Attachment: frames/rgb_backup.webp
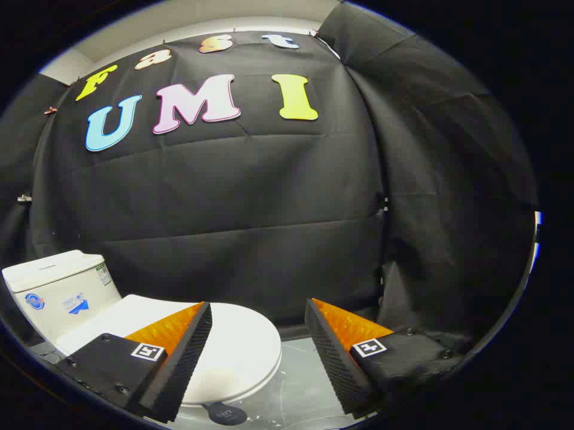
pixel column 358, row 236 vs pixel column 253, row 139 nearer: Pixel column 253, row 139
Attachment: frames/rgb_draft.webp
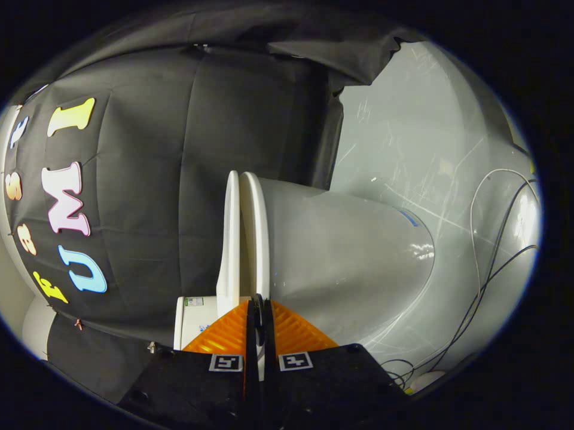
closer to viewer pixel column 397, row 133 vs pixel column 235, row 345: Pixel column 235, row 345
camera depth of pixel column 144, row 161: 53.6 cm
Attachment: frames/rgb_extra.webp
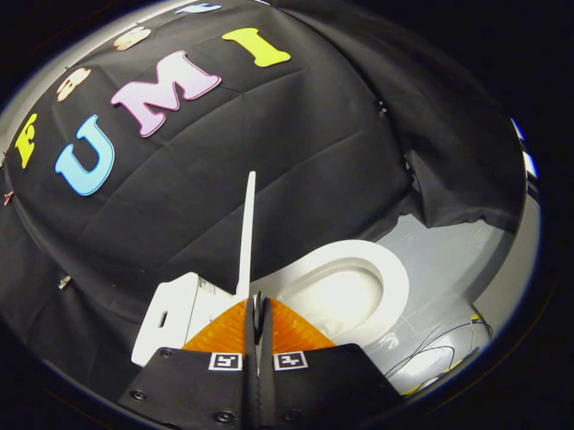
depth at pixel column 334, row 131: 71.4 cm
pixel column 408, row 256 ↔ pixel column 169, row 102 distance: 123.6 cm
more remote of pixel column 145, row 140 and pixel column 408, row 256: Pixel column 408, row 256
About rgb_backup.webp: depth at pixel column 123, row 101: 52.7 cm
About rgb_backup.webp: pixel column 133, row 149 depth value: 57.1 cm
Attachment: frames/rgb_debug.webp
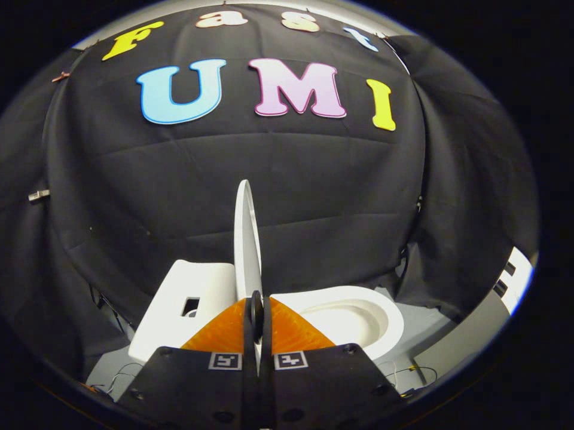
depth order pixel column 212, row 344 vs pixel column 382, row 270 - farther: Pixel column 382, row 270
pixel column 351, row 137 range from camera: 73.4 cm
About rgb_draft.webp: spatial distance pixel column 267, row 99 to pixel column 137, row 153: 52.8 cm
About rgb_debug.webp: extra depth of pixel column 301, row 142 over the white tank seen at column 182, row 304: 35.8 cm
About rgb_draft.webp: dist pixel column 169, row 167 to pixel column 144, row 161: 10.7 cm
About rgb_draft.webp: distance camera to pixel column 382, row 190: 53.5 cm
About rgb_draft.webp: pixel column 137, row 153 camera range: 51.6 cm
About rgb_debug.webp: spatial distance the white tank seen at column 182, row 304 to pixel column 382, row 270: 115.7 cm
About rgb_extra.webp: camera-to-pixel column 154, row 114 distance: 48.5 cm
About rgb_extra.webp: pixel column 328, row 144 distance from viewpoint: 72.6 cm
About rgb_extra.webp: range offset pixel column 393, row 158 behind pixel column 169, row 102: 37.0 cm
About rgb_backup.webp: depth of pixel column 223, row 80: 63.7 cm
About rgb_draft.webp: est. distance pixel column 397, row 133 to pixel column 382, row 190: 21.4 cm
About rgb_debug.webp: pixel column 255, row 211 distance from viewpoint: 72.1 cm
